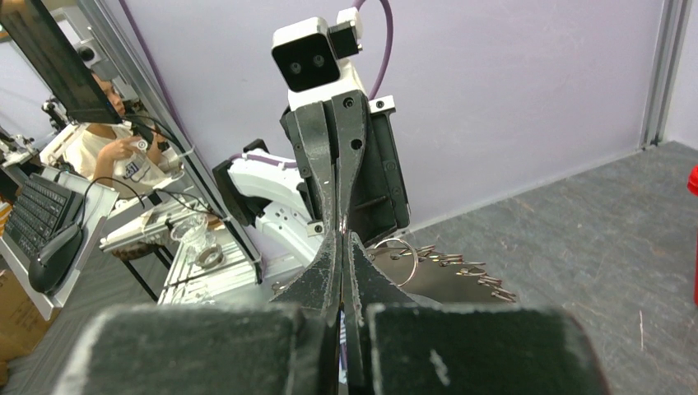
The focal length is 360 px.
Query: Let me know the depth of the point at [190, 49]. Reply in plain English.
Result: I'd estimate 63.6 centimetres.
Query: Estimate the distance from the camera to the point at [199, 234]. Reply in plain English.
Result: Close to 107.0 centimetres.
Query: Identify the one closer to the camera: the point at [586, 227] or the point at [132, 301]. Reply in plain English.
Result: The point at [586, 227] is closer to the camera.
Query: Quick one: depth of the point at [37, 271]? Reply in plain English.
Result: About 49.3 centimetres from the camera.
Query: How far is the point at [199, 234] to the point at [179, 129]? Reply in plain English.
Result: I'd say 46.9 centimetres.
Query: Quick one: depth of the point at [179, 129]? Reply in plain English.
Result: 68.8 centimetres, roughly.
Query: What's the distance to the point at [342, 85] from the camera position? Reply in plain English.
Result: It's 26.2 centimetres away.
